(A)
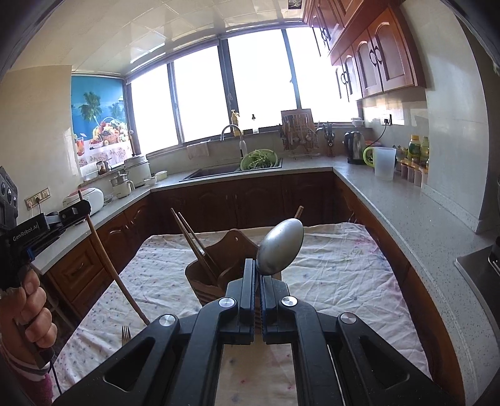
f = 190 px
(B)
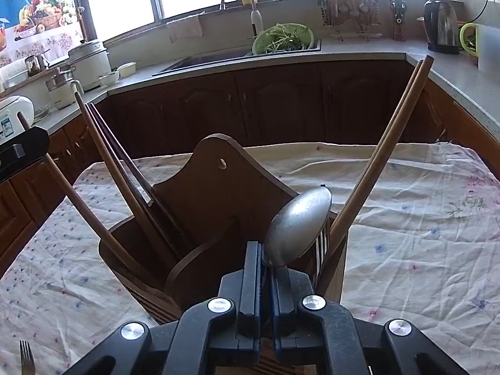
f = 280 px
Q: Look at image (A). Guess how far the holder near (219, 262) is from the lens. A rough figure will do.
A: The camera is 345 mm from the holder near (219, 262).
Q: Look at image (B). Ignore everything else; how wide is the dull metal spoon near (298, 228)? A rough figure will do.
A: Maybe 17 mm.
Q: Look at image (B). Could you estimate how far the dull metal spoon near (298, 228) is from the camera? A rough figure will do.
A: It's roughly 99 mm from the lens.
